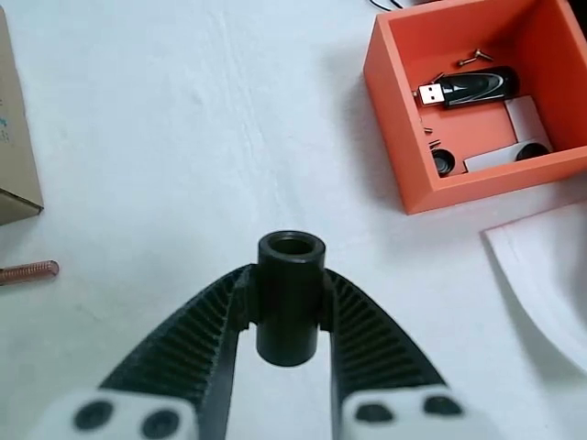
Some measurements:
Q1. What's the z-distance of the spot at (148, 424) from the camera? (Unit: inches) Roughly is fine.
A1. Somewhere near 3 in.

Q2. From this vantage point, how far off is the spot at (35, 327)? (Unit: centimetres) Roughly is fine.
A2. Looks like 23 cm.

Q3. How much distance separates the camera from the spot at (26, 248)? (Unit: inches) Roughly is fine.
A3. Its depth is about 10 in.

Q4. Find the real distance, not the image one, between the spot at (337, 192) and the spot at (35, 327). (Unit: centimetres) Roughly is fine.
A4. About 19 cm apart.

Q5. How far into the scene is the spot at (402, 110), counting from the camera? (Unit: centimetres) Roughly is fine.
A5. About 21 cm.

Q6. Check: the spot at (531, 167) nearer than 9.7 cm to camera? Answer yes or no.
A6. no

